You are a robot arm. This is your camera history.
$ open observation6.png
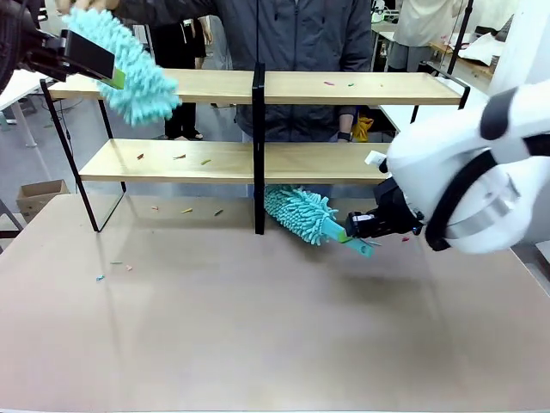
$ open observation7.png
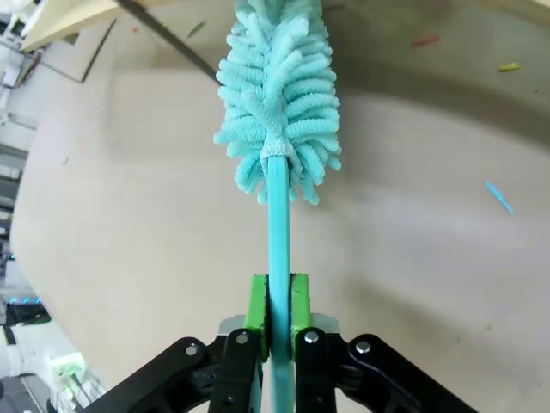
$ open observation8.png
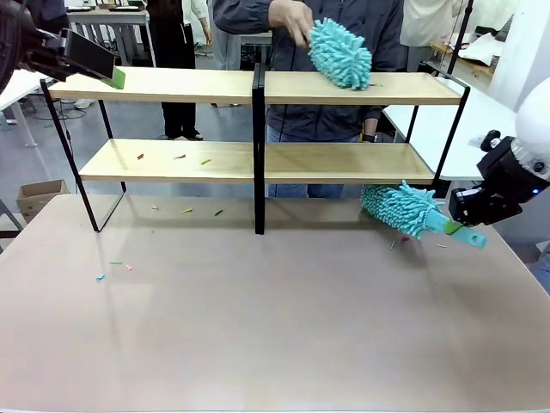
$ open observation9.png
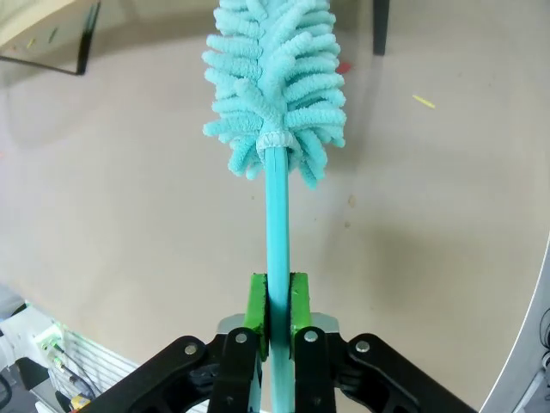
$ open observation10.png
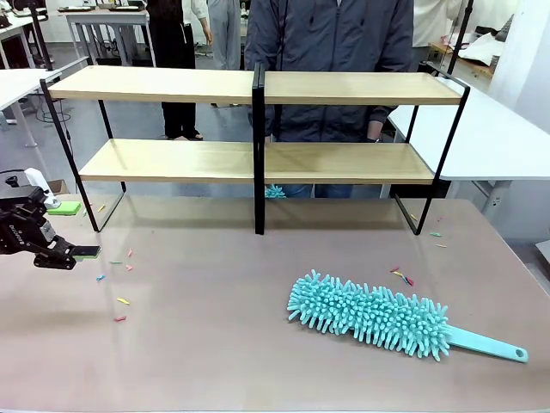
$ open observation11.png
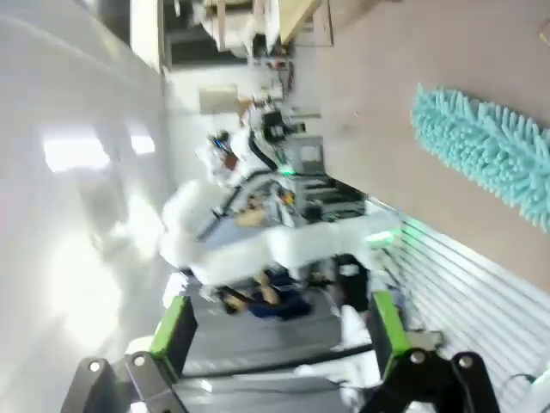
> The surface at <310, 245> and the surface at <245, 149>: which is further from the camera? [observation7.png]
The surface at <310, 245>.
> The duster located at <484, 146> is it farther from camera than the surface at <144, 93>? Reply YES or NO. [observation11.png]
NO.
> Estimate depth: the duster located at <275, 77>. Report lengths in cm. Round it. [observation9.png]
13 cm.
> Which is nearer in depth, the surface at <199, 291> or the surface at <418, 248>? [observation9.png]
The surface at <418, 248>.
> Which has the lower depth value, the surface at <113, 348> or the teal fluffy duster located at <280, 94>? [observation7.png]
The teal fluffy duster located at <280, 94>.
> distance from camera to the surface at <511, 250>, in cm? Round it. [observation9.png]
24 cm.
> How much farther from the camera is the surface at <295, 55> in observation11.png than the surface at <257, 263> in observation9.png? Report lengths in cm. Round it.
416 cm.
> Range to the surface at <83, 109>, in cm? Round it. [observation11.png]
241 cm.
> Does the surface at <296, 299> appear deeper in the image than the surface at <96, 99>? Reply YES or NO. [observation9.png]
NO.
